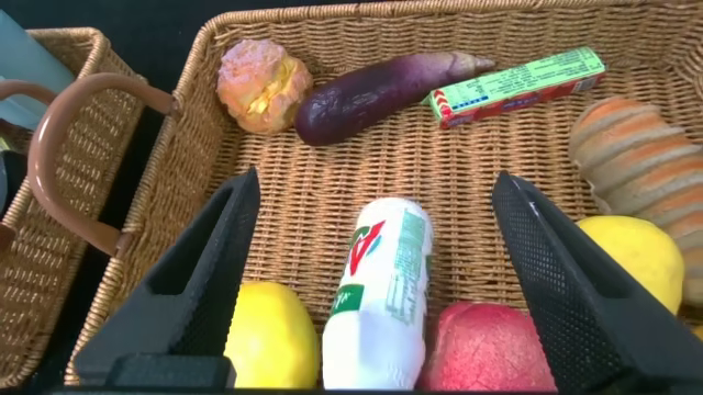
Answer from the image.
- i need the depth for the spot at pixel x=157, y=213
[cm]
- 24.3 centimetres
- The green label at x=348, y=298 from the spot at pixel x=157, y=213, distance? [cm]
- 15.2 centimetres
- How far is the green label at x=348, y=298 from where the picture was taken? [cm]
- 17.9 centimetres
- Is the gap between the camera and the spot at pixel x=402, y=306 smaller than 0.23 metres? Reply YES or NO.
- YES
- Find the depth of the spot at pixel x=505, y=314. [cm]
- 17.6 centimetres
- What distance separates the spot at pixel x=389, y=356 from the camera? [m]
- 0.162 metres
